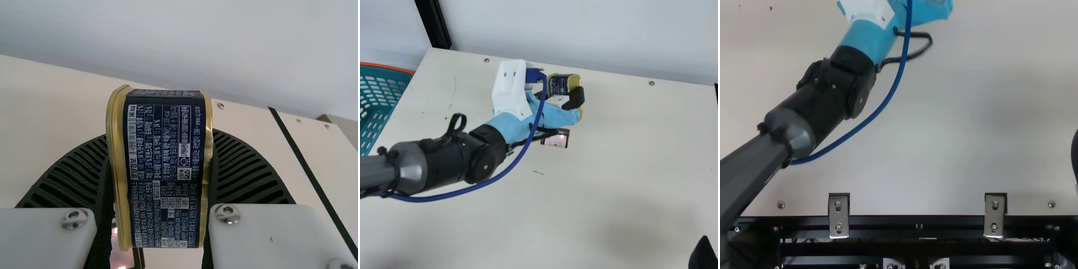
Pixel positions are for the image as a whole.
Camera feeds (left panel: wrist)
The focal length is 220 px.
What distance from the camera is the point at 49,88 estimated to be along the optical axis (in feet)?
0.825

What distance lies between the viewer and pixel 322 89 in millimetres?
532

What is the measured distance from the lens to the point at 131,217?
10.9cm

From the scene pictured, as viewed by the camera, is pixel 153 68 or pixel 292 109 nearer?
pixel 153 68

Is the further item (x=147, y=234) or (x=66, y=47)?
(x=66, y=47)

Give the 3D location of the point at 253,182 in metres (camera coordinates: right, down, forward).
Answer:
(0.030, 0.021, 0.088)

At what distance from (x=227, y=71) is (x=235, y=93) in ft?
0.243

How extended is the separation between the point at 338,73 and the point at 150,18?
1.470ft

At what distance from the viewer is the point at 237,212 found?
6.7 centimetres

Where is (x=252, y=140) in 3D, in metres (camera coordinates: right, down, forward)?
(0.128, 0.017, 0.383)

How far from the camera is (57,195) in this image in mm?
82

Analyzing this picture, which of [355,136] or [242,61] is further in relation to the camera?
[355,136]

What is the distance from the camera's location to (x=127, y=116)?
0.096m

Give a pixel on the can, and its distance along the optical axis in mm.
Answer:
[165,168], 101 mm

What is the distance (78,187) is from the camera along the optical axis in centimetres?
8.7

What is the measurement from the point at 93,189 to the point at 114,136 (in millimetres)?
24

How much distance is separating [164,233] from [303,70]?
18.84 inches

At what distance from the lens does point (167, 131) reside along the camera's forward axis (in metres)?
0.097
